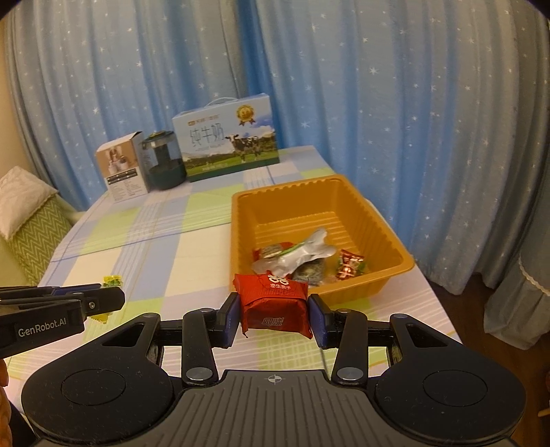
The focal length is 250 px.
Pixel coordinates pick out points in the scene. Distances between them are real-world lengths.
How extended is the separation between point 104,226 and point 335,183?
60.1 centimetres

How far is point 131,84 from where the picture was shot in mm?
809

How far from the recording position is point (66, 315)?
0.094 meters

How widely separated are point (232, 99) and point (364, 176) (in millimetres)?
553

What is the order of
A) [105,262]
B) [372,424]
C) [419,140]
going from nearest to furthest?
[372,424] → [105,262] → [419,140]

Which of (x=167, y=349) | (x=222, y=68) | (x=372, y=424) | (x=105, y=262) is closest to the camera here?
(x=372, y=424)

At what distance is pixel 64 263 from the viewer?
19.36 inches

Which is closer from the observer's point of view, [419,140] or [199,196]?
[199,196]

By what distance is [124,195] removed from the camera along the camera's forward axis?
27.95 inches

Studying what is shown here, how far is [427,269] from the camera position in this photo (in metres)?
1.173

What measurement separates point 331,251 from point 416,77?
779 millimetres

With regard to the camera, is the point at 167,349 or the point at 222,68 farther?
the point at 222,68

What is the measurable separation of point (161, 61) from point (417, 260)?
1.487 metres

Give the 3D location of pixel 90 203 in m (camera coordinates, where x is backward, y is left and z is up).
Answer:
(-1.242, 1.087, 0.206)

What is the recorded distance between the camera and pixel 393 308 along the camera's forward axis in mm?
296

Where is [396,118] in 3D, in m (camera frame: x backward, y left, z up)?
(-0.748, -0.422, 0.410)

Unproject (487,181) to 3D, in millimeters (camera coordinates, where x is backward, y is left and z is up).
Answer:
(-729, -832, 221)

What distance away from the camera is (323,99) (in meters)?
0.773

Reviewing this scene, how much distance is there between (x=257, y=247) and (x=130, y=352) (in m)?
0.380

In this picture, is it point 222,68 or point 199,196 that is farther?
point 222,68

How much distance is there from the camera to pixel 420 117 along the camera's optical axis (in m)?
0.760

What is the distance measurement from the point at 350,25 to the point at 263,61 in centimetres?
32.4

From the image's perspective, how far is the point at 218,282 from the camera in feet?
1.278
